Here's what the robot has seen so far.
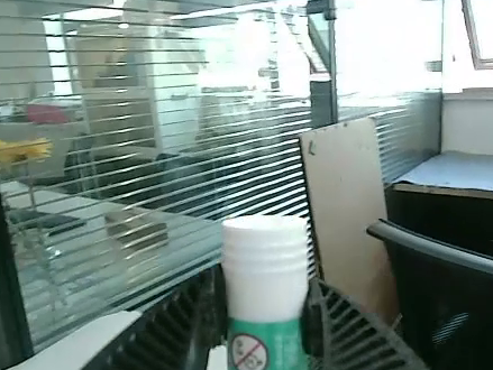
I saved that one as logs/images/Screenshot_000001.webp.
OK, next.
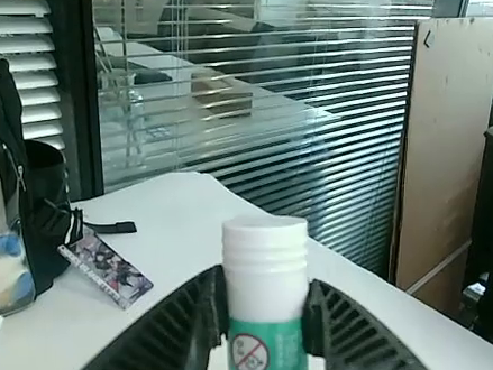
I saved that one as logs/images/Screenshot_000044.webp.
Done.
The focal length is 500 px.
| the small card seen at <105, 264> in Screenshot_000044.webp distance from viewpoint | 58cm |
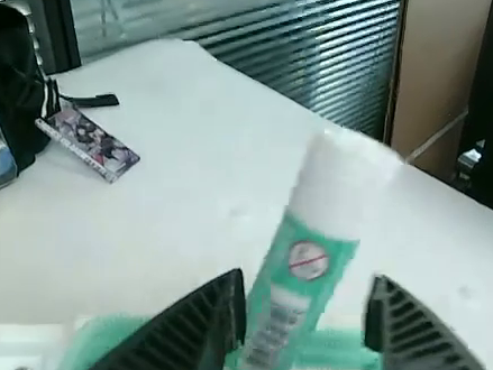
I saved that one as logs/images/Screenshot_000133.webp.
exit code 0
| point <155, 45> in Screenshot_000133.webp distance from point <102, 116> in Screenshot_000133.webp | 20cm |
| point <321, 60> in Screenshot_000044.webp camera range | 101cm |
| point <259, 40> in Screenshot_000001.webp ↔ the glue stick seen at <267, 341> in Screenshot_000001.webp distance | 104cm |
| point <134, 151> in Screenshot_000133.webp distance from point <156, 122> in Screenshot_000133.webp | 6cm |
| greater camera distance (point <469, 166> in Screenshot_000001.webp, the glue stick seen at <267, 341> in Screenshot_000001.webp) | point <469, 166> in Screenshot_000001.webp |
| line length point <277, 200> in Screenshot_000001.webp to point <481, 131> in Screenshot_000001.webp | 113cm |
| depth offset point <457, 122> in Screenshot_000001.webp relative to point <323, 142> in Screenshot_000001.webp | 74cm |
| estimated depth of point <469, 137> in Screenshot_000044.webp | 133cm |
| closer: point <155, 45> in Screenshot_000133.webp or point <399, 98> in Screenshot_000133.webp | point <155, 45> in Screenshot_000133.webp |
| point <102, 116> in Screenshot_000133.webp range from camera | 63cm |
